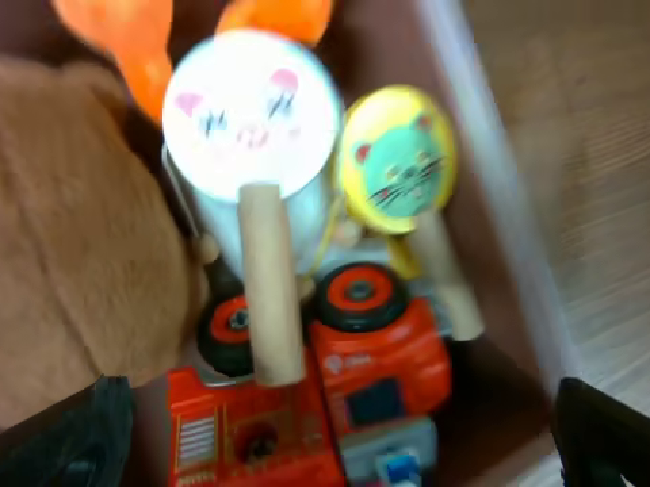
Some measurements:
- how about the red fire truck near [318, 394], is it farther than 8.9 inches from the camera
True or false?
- False
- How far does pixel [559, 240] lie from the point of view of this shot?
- It's roughly 10.2 inches from the lens.
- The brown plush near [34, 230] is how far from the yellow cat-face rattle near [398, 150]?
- That's roughly 4.2 inches.
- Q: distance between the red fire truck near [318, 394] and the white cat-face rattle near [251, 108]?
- About 3.4 inches.
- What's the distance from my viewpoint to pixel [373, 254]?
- Close to 6.1 inches.
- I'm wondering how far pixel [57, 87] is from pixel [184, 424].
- Around 3.8 inches.
